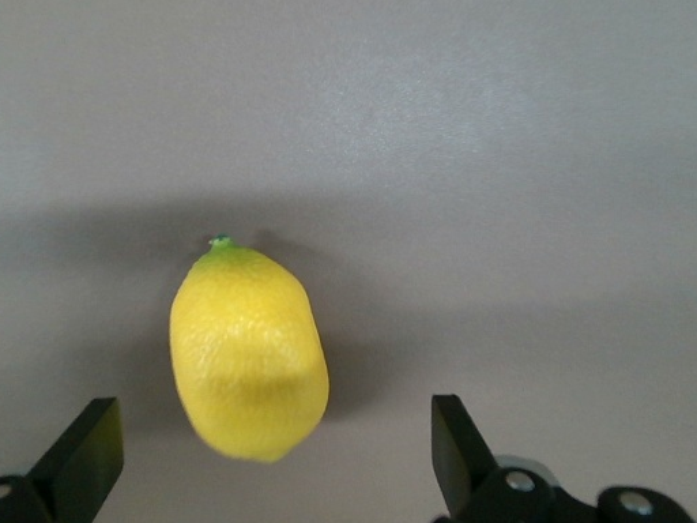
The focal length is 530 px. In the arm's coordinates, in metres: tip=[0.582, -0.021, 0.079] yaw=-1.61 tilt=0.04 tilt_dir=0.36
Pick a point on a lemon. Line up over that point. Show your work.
Lemon: at (249, 350)
Where the gripper would land: (283, 368)
Offset right in the picture ≈ -0.012 m
Offset up in the picture ≈ 0.008 m
Picture right, in the arm's axes = (cos(yaw), sin(yaw)) = (cos(-1.61), sin(-1.61)) = (-0.039, -0.999)
Picture up, in the arm's axes = (-sin(yaw), cos(yaw)) = (0.999, -0.039)
Move = offset right · picture right + offset up · picture up = -0.012 · (-0.039, -0.999) + 0.008 · (0.999, -0.039) = (0.008, 0.012) m
Goal = tip + move = (0.582, -0.021) + (0.008, 0.012) = (0.590, -0.009) m
Distance to move = √(0.008² + 0.012²) = 0.014 m
Lined up before the move (within 0.02 m)? 0.014 < 0.02, so yes
